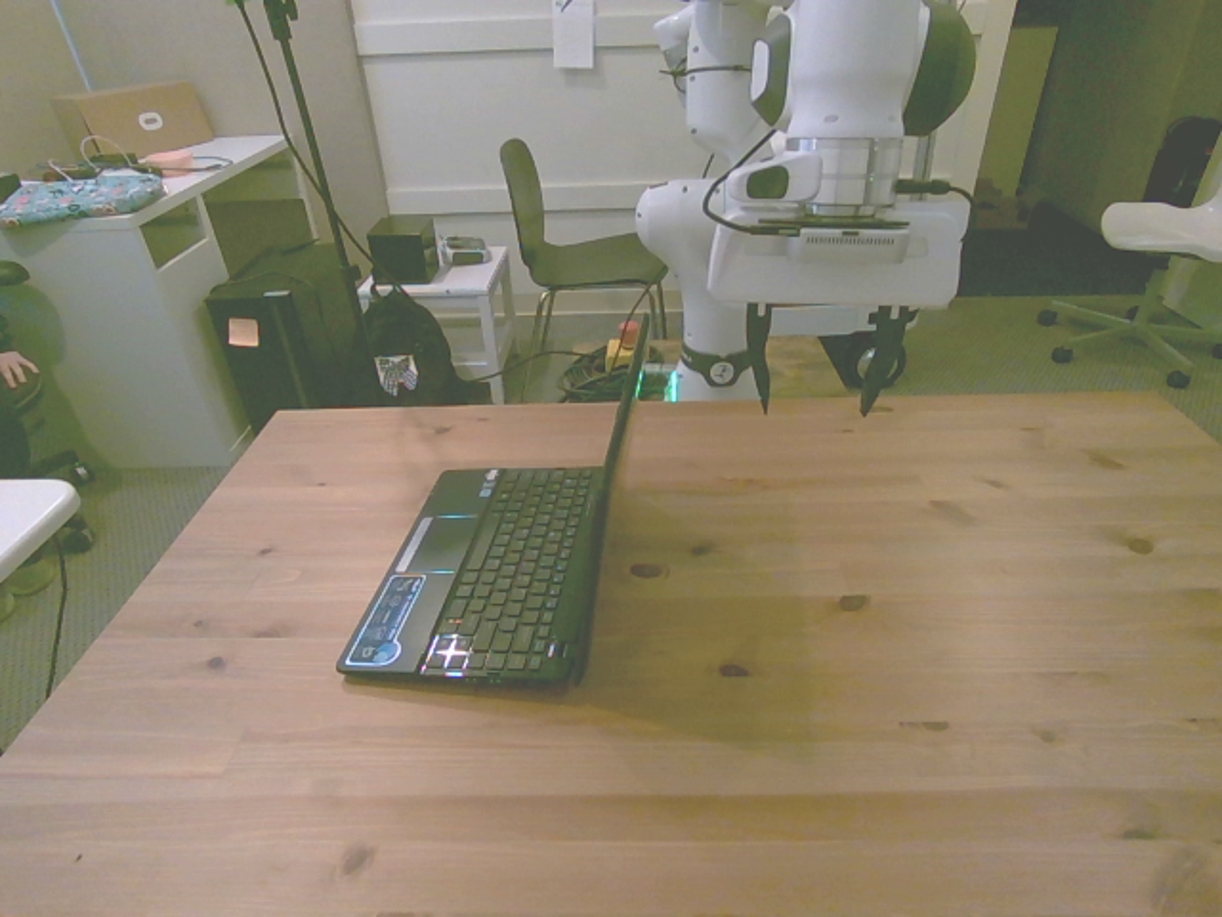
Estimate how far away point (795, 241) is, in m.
0.60
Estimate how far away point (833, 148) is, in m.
0.55
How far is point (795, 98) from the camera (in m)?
0.57
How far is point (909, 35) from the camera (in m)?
0.52
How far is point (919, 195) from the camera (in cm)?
58.7
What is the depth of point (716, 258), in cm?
60.4
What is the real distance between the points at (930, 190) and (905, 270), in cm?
6.2
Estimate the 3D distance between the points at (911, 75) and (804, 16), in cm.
8.8
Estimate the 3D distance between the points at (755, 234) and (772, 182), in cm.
4.4
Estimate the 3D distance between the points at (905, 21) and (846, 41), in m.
0.04
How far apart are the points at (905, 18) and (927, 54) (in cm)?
9.8
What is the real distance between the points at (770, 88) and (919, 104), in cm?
12.8
